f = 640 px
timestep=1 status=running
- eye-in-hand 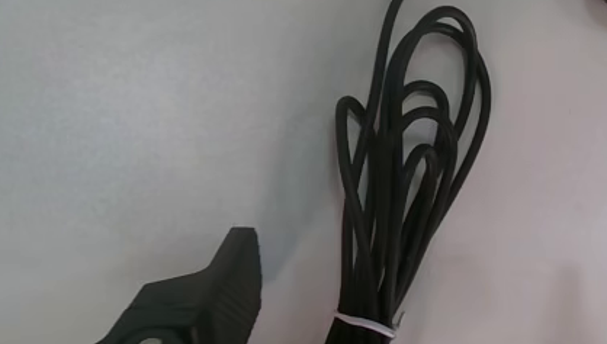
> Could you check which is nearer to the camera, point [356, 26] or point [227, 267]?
point [227, 267]
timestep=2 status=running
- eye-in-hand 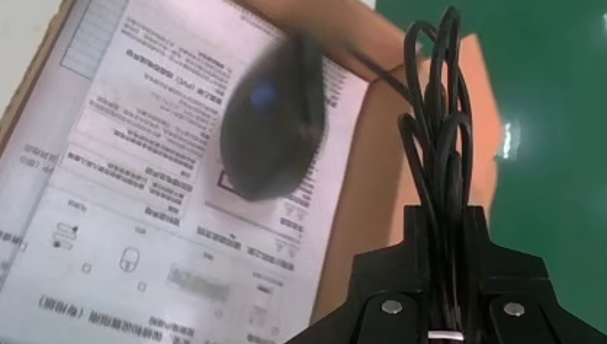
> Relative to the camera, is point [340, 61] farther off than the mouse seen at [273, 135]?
yes
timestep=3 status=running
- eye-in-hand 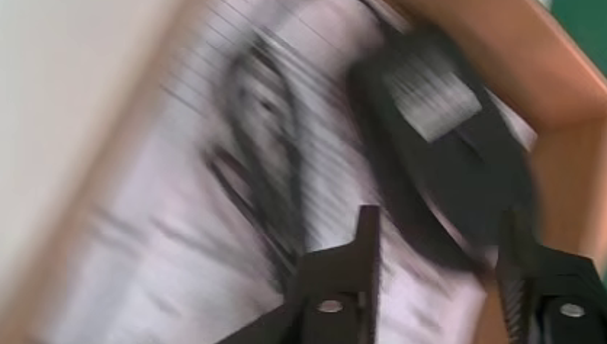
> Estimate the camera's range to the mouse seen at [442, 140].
I'd estimate 22 centimeters.
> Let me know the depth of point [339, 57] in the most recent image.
Close to 23 centimeters.
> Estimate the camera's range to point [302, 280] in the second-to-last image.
Close to 33 centimeters.
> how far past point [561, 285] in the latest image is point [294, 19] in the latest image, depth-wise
Point [294, 19] in the latest image sits 11 centimeters further back.
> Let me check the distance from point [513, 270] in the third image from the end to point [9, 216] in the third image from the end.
Estimated: 13 centimeters.
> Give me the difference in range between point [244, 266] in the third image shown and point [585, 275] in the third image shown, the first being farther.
About 9 centimeters.
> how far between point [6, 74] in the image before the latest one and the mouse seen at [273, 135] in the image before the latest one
The distance is about 12 centimeters.
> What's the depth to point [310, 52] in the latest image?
Maybe 22 centimeters.
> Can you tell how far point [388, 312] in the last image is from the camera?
Close to 22 centimeters.
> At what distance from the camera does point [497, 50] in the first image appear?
It's roughly 18 centimeters from the lens.
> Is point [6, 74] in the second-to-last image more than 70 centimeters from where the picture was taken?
no
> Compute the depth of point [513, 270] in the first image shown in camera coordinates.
Maybe 17 centimeters.
